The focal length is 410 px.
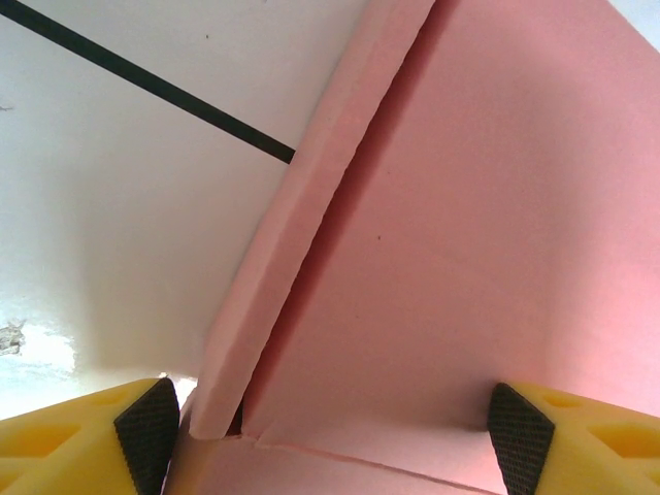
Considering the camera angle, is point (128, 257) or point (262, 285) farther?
point (128, 257)

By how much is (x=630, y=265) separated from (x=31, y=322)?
14.3 cm

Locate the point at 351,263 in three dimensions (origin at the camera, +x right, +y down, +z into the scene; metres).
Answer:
(0.004, 0.003, 0.077)

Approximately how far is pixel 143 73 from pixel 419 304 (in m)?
0.079

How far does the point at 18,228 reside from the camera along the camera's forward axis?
9.0 centimetres

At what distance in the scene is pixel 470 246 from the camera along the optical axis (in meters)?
0.083

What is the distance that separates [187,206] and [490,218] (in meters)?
0.070

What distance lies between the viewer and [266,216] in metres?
0.100

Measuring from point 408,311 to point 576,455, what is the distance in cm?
3.5

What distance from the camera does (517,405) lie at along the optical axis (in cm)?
8.1

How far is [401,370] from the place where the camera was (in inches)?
3.26

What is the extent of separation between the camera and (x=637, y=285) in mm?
98

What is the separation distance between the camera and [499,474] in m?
0.095

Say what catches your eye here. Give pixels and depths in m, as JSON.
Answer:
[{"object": "flat panel", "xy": [495, 207], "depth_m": 0.084}]

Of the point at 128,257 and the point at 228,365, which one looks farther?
the point at 128,257

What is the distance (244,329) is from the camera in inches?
2.82

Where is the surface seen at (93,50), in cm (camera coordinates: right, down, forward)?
(-5.1, -4.3, 8.7)
